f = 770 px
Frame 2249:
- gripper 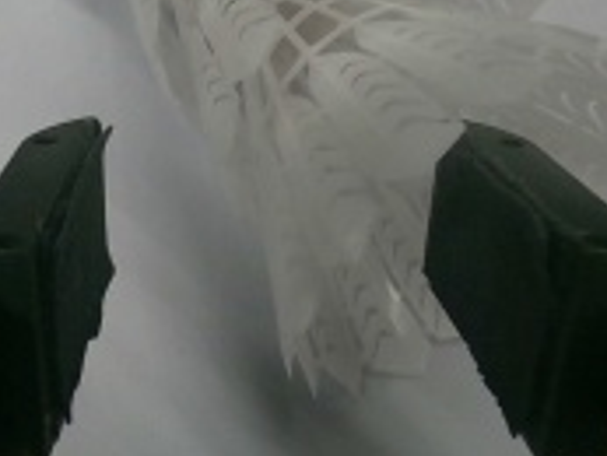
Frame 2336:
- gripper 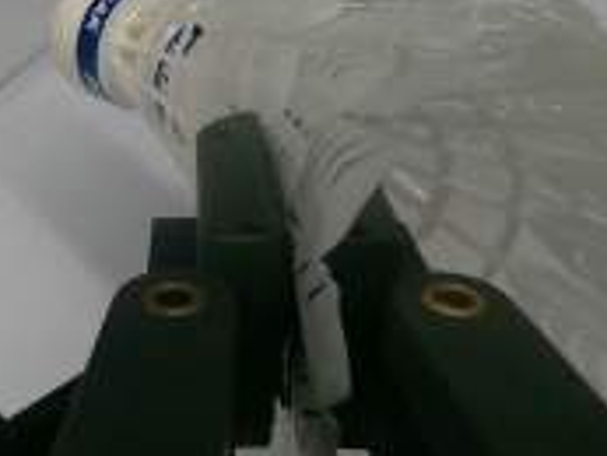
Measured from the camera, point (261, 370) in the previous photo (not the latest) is 13 centimetres away.
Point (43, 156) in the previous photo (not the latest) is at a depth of 9 centimetres.
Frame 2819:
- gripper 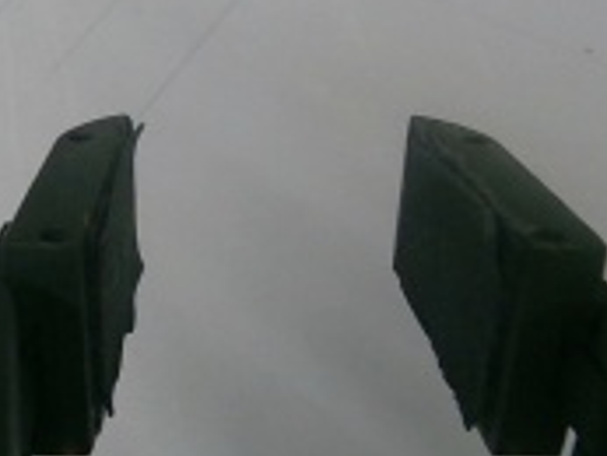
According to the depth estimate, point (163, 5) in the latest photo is 21 centimetres from the camera.
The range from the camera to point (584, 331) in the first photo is 8 centimetres.
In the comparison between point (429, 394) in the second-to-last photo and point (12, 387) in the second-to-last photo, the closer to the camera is point (429, 394) in the second-to-last photo.
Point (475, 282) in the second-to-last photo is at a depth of 8 centimetres.
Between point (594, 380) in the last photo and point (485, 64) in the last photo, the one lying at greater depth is point (485, 64) in the last photo.
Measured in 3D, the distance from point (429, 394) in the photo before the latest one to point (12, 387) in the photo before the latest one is 12 centimetres.
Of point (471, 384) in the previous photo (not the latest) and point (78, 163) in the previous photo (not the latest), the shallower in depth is point (471, 384) in the previous photo (not the latest).
